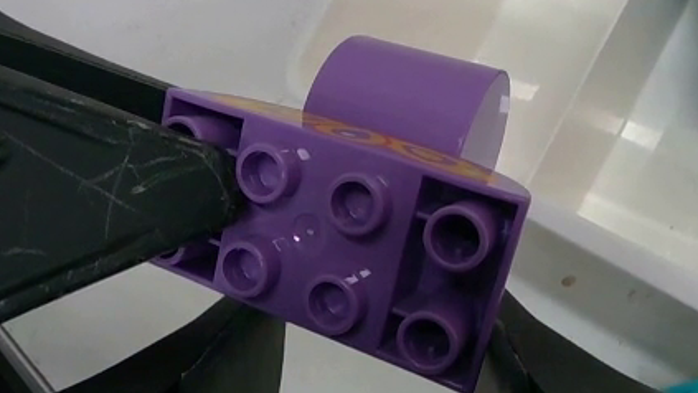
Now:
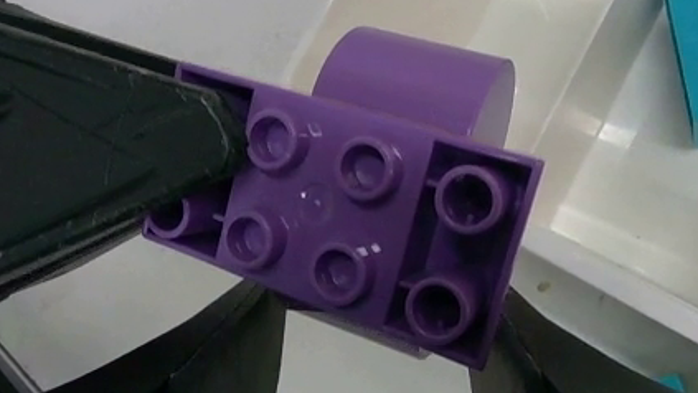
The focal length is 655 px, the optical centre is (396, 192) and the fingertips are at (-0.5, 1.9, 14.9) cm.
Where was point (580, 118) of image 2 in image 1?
[605, 103]
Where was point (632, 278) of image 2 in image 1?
[669, 267]
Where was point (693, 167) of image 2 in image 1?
out of view
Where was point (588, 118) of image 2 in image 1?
[615, 102]
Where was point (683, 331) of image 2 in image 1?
out of view
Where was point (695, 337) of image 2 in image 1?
out of view
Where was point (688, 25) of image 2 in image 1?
out of view
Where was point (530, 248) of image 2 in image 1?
[559, 233]
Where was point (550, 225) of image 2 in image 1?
[578, 212]
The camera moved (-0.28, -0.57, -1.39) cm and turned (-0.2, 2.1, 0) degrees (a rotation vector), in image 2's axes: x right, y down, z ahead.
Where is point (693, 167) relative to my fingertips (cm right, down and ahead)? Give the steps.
Same point in image 1: out of view, so can't triangulate
Depth by eye ≈ 25.7 cm
Right of the camera = (x − centre x) × depth / focal length = (693 − 396) × 25.7 / 655 = 11.7 cm
Down from the camera = (y − centre y) × depth / focal length = (167 − 192) × 25.7 / 655 = -1.0 cm
From the fingertips = (right, down, depth) − fingertips = (11.7, -1.0, 25.7) − (-0.5, 1.9, 14.9) = (12.2, -2.9, 10.8) cm
Between the fingers? no
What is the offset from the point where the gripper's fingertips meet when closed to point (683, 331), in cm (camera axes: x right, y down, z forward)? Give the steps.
Same point in image 1: out of view, so can't triangulate
Depth by eye ≈ 16.8 cm
Right of the camera = (x − centre x) × depth / focal length = (683 − 396) × 16.8 / 655 = 7.4 cm
Down from the camera = (y − centre y) × depth / focal length = (331 − 192) × 16.8 / 655 = 3.6 cm
From the fingertips = (right, down, depth) − fingertips = (7.4, 3.6, 16.8) − (-0.5, 1.9, 14.9) = (7.9, 1.7, 1.9) cm
Between the fingers? no
